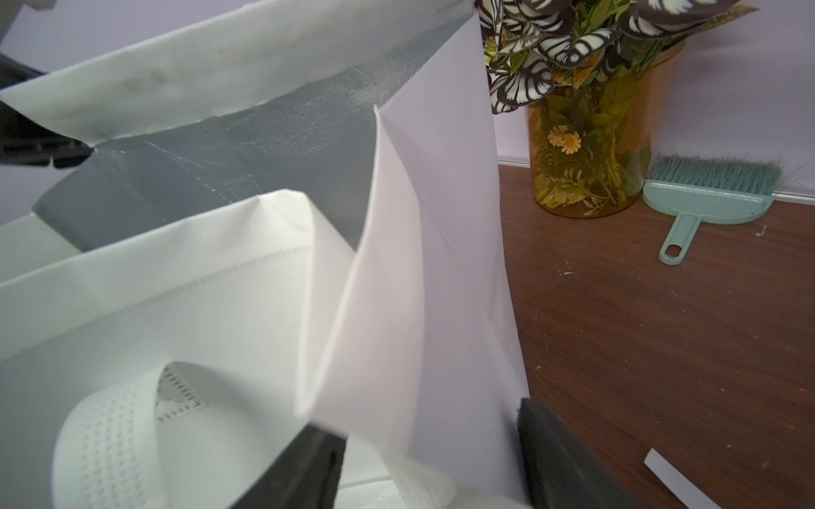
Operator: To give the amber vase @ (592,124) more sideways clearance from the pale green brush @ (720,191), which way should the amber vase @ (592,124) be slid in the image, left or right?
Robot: left
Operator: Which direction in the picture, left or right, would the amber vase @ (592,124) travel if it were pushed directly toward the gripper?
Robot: left
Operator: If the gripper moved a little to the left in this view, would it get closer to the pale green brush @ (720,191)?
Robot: no
